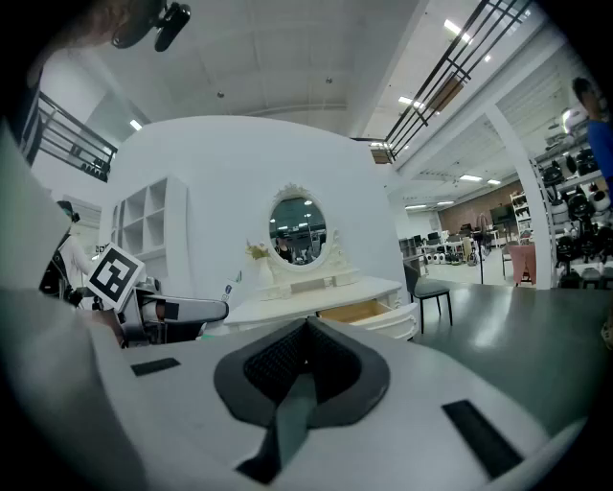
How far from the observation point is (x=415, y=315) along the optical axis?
0.461 meters

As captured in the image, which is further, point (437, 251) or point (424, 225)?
point (424, 225)

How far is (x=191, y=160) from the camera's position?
3.761 feet

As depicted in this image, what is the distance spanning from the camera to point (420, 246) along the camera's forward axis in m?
4.195

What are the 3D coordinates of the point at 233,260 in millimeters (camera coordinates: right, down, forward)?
(-589, 102, 1079)

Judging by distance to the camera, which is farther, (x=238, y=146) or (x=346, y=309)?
(x=238, y=146)

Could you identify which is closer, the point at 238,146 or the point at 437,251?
the point at 238,146

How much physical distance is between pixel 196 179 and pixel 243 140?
60.4 centimetres

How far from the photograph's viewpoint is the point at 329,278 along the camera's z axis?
944 millimetres

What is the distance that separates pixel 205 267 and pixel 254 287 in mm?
481

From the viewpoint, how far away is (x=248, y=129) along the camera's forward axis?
1.209m

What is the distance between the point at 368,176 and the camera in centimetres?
122.4

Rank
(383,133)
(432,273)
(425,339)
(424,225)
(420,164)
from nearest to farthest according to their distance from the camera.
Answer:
(425,339) < (420,164) < (432,273) < (383,133) < (424,225)

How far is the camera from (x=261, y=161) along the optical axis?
1160mm

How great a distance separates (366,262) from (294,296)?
0.634m

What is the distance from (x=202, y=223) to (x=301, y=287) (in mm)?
1007

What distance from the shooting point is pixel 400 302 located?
697 millimetres

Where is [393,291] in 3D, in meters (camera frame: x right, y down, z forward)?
(0.462, 0.233, 0.696)

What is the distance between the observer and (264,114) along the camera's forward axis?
2.855 m

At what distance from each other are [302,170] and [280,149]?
1.053ft

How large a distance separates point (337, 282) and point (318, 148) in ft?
3.965

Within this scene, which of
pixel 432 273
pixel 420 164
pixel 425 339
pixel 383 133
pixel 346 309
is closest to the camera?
pixel 346 309

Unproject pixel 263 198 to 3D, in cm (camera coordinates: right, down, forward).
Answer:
(-35.5, -40.6, 112.8)
